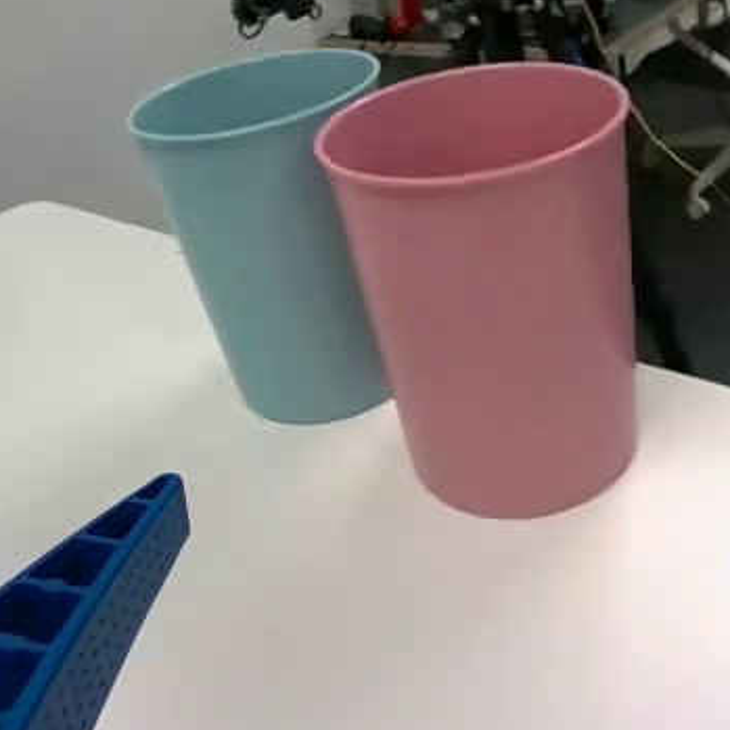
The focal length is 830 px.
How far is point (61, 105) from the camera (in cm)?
157.2
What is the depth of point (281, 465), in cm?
54.6
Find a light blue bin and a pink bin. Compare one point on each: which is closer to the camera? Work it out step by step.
Light blue bin: at (241, 178), depth ≈ 47.9 cm
Pink bin: at (492, 247), depth ≈ 38.1 cm
Comparison: 38.1 < 47.9
Closer to the camera: pink bin
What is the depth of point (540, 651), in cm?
40.2
